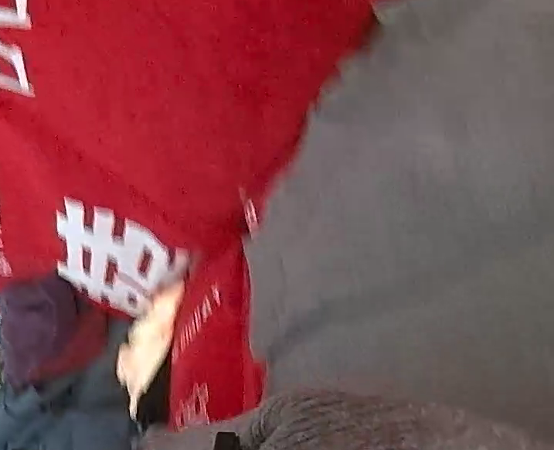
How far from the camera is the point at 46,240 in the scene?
0.82 meters

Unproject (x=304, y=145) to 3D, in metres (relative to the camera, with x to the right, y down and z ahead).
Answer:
(0.028, -0.080, 0.476)

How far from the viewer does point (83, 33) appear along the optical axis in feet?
1.29

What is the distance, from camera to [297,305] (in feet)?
1.35

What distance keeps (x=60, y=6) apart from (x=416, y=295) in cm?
37.8

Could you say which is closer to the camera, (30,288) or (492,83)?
(492,83)

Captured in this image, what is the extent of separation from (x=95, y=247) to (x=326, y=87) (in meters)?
0.53

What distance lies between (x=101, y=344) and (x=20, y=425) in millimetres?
266

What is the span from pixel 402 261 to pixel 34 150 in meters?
0.53

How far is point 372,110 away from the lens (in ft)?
1.21

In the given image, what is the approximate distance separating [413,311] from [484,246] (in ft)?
0.22

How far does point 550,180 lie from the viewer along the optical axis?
20.9cm

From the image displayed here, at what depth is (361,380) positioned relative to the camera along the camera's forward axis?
1.041 feet

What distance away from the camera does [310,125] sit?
0.47m

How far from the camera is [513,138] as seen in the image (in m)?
0.24

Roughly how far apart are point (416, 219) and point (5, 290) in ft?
3.44

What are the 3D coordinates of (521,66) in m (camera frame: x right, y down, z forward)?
(0.135, -0.096, 0.233)

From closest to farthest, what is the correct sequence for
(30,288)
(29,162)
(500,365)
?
(500,365)
(29,162)
(30,288)

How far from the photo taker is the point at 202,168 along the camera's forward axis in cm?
54.4

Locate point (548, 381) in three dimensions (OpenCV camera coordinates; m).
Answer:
(0.127, 0.066, 0.187)

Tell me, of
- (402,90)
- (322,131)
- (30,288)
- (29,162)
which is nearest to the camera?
(402,90)

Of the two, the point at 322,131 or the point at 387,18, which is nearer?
the point at 387,18
